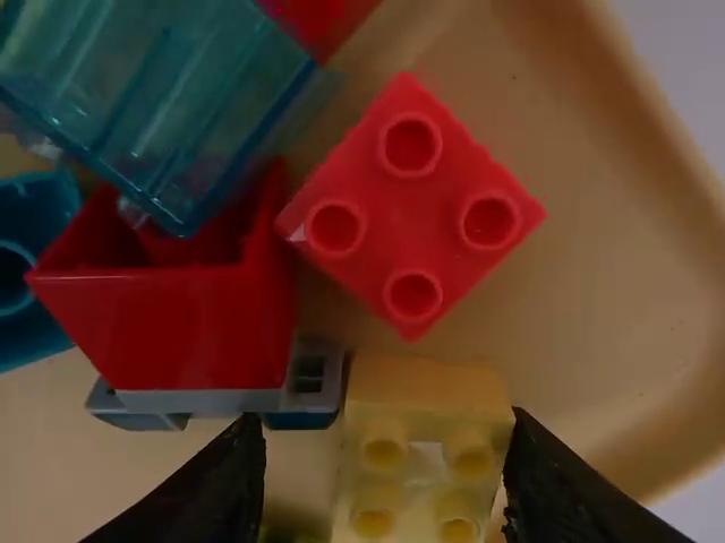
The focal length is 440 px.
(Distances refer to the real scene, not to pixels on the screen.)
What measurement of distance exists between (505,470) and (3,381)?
12.1 cm

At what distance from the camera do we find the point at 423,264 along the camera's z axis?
0.073 m

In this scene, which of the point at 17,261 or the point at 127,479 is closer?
the point at 17,261

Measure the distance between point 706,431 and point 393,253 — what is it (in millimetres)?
89

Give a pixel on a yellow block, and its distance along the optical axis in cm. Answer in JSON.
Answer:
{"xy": [427, 394], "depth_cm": 8.7}

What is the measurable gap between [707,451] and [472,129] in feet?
0.295

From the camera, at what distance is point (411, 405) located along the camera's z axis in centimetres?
8.4

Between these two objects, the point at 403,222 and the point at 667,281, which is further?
the point at 667,281

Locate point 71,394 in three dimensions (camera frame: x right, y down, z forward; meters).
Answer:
(-0.075, 0.029, 0.109)

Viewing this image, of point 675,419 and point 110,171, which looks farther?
point 675,419

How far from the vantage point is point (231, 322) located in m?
0.066

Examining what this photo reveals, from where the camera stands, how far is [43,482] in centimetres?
11.9

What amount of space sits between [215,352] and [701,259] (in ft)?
0.315

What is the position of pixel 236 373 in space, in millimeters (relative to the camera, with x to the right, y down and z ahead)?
(-22, 16, 73)

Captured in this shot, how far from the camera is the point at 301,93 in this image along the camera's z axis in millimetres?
64

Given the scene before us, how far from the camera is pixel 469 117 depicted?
0.084 metres

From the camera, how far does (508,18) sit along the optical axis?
78 millimetres

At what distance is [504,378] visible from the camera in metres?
0.102
